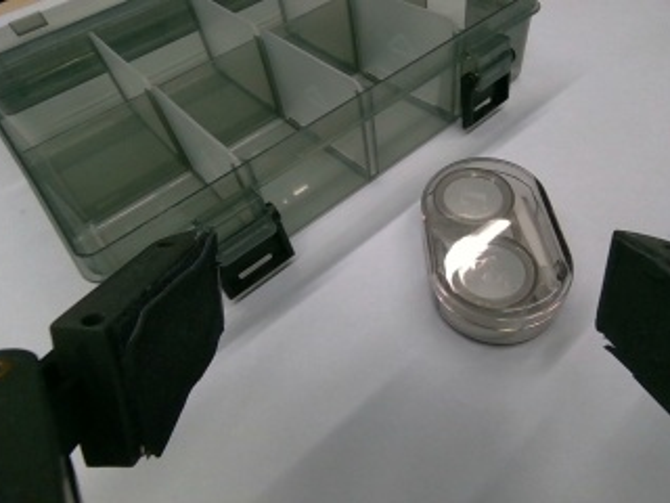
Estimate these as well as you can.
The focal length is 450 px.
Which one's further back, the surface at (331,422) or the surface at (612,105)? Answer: the surface at (612,105)
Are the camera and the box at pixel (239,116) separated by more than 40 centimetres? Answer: no
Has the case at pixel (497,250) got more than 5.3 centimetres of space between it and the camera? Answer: yes
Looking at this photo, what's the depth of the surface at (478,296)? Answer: around 12.2 centimetres
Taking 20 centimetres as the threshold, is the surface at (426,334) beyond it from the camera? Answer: no
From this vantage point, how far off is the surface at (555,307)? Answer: around 11.9 centimetres
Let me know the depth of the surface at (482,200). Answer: around 14.2 centimetres
